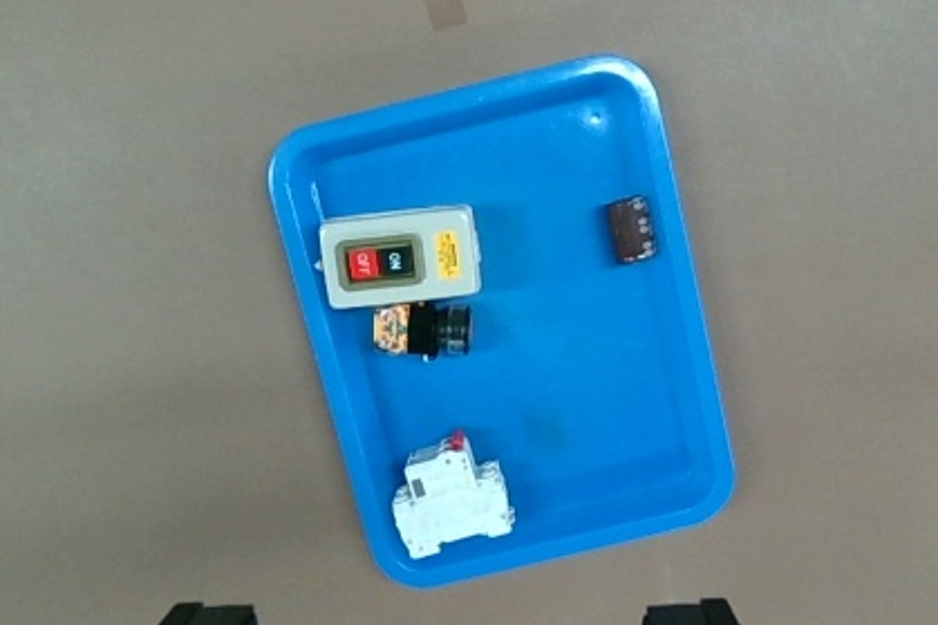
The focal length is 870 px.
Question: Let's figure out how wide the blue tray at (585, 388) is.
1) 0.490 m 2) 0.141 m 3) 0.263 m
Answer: 3

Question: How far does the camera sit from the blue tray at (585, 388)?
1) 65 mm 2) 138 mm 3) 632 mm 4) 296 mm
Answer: 3

